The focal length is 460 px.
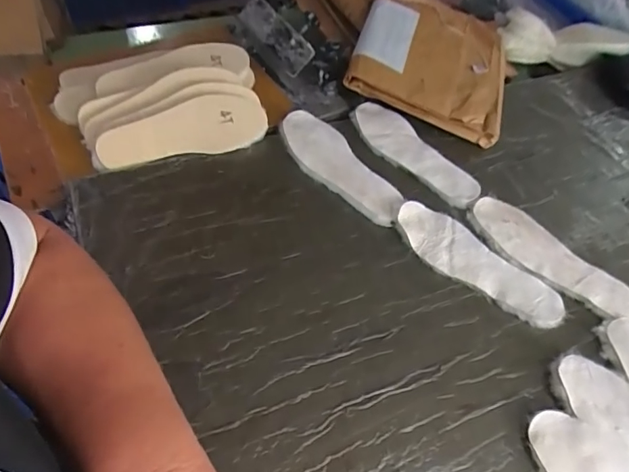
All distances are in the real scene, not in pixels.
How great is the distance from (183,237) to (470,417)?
43.5 centimetres

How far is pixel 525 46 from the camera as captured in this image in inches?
39.55

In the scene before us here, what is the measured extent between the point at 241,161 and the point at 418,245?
1.015 ft

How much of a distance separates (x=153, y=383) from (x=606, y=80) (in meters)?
1.049

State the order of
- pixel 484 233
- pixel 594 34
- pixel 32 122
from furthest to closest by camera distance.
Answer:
1. pixel 594 34
2. pixel 32 122
3. pixel 484 233

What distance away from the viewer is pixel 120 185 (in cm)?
67.3

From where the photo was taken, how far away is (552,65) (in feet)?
3.365

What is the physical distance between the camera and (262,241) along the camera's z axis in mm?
653

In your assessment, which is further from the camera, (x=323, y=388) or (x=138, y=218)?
(x=138, y=218)

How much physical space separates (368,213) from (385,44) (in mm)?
375

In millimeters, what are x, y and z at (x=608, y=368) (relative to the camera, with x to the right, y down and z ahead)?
(371, 168, 579)

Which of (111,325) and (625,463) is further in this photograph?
(625,463)

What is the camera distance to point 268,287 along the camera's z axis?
61.4 cm

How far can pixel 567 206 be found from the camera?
2.497ft

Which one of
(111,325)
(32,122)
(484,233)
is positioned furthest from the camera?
(32,122)

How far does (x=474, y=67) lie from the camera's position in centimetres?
89.2

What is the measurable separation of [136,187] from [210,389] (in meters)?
0.322

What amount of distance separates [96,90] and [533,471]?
80.9 cm

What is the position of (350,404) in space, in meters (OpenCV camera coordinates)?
(0.042, 0.198, 0.537)

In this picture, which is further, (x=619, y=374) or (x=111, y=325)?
(x=619, y=374)

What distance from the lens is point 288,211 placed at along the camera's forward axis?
2.257ft

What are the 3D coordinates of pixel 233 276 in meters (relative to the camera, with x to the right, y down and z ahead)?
(-0.110, 0.054, 0.618)

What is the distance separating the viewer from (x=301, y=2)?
99.1cm
